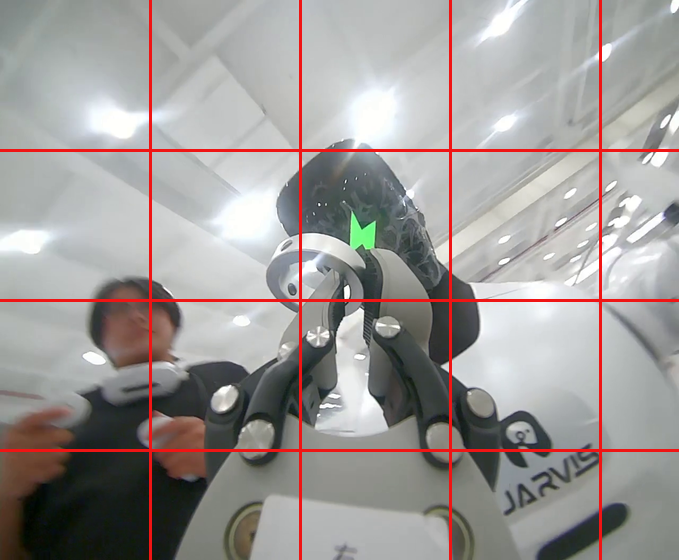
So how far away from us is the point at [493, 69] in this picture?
105.3 inches or so.
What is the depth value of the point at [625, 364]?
Approximately 7.5 inches.
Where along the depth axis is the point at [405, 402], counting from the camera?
That's 2.8 inches.
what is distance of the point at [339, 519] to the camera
Maybe 1.7 inches.
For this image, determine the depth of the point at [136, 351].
Somewhere near 21.6 inches.
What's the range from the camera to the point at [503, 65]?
Depth: 105.3 inches.
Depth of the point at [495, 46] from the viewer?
99.4 inches or so.
